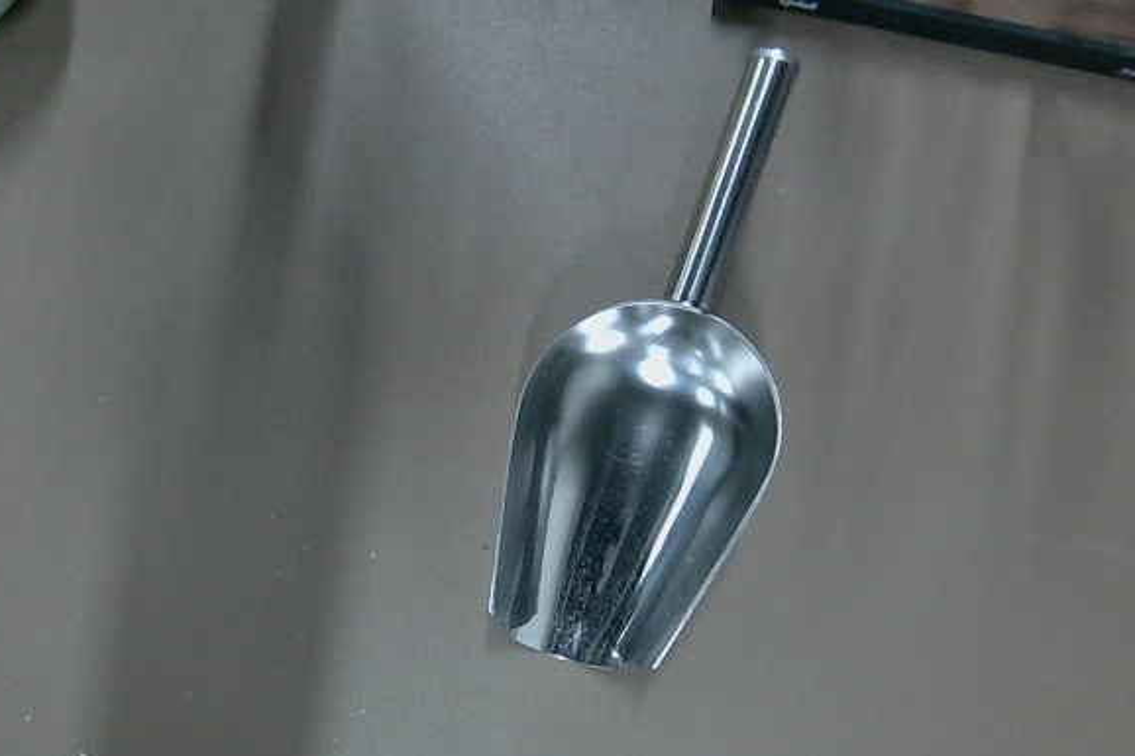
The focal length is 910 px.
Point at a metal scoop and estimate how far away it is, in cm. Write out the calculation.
Location: (648, 421)
Edges: (596, 314), (778, 416)
Apparent span = √((778 − 596)² + (416 − 314)²) = 209 px
Real span ≈ 7.6 cm
Depth = focal length × real span ÷ apparent span = 910 × 7.6 ÷ 209 = 33.1 cm
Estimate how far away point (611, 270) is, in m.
0.374
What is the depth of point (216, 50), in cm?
36.8
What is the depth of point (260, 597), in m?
0.369
